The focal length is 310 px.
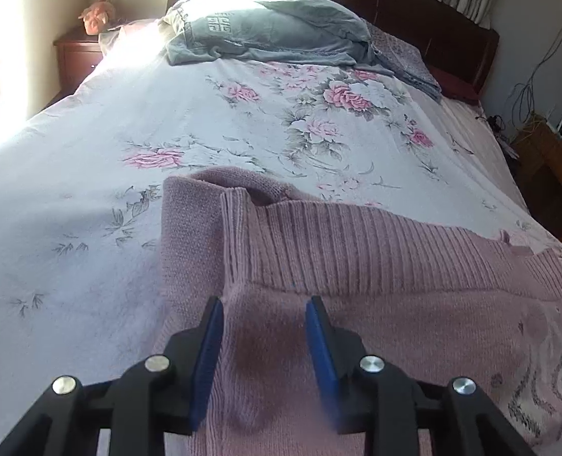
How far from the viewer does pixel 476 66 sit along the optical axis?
1.40 metres

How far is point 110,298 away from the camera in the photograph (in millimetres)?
222

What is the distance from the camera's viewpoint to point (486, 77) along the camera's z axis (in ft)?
4.67

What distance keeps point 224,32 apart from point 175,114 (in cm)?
42.3

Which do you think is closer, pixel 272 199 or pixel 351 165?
pixel 272 199

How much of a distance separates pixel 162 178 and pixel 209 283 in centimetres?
21.2

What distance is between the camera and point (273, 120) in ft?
2.34

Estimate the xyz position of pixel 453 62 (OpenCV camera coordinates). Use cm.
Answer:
(99.5, -94.1, 140.0)

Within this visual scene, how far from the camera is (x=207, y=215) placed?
222 mm

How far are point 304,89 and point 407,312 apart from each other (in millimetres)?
782

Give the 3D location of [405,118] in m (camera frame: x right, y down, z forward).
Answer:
(0.386, -0.335, 0.863)

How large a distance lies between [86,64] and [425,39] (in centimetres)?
175.0

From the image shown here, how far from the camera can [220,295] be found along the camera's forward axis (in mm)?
196

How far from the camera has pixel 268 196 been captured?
0.785 feet

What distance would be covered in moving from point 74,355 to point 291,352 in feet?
0.53

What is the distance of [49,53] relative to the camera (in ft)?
3.34

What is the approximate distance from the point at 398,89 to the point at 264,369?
41.58 inches

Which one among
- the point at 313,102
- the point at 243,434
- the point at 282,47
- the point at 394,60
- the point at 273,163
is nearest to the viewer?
the point at 243,434

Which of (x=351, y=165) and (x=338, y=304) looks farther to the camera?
(x=351, y=165)

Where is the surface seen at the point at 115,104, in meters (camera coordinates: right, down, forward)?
(-0.350, -0.266, 0.562)

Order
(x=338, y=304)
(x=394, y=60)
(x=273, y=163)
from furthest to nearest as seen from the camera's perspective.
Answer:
(x=394, y=60), (x=273, y=163), (x=338, y=304)

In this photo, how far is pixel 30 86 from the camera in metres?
0.96
